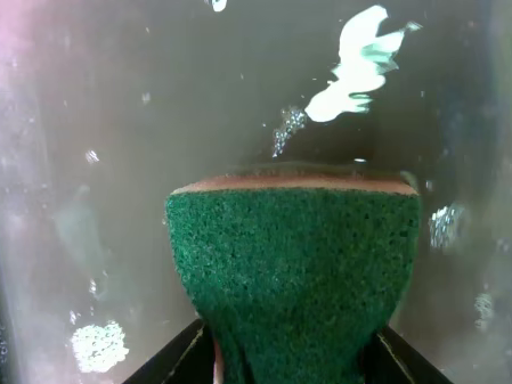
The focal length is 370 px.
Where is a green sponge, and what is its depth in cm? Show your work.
Position in the image: (294, 255)
Endpoints: (190, 299), (400, 297)
Apparent size = sqrt((400 - 190)**2 + (299 - 297)**2) = 210 px
Physical size ~ 4.7 cm
Distance = focal length * physical size / apparent size = 370 * 4.7 / 210 = 8.3 cm
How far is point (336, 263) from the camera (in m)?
0.078
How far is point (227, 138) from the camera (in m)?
0.103
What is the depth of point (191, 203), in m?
0.081
